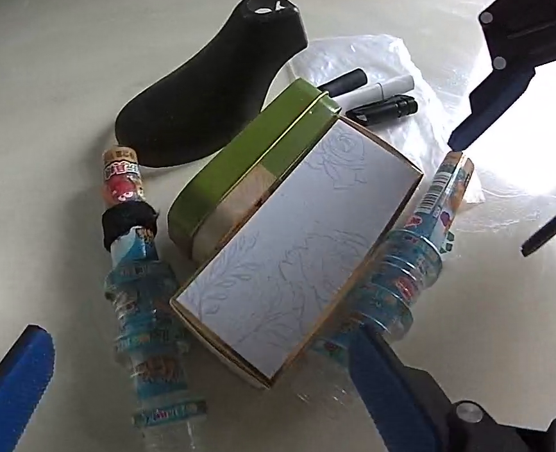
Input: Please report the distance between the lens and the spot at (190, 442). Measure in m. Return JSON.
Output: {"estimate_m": 0.138}
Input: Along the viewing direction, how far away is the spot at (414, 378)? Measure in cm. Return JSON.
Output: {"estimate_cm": 8.7}
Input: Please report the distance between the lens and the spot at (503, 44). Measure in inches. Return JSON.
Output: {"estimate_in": 6.1}
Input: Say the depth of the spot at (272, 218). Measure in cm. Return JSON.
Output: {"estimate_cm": 14.9}
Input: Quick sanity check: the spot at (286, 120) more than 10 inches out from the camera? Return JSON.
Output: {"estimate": false}
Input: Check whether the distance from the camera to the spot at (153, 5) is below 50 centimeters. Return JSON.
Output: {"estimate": true}
